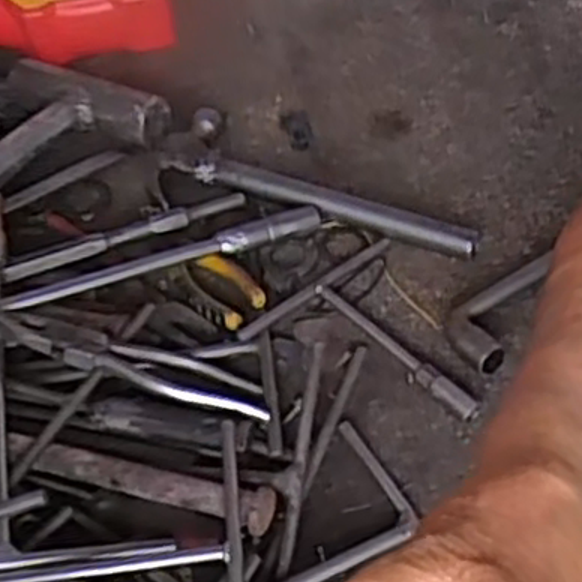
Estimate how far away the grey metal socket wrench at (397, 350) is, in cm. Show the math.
Edges: (320, 295), (476, 415)
Actual span across the view ≈ 14.3 cm
Span in pixels = √((476 - 320)² + (415 - 295)²) = 197 px
Focal length ≈ 970 px
Distance from the camera = focal length × actual span / span in pixels = 970 × 14.3 / 197 = 70.4 cm
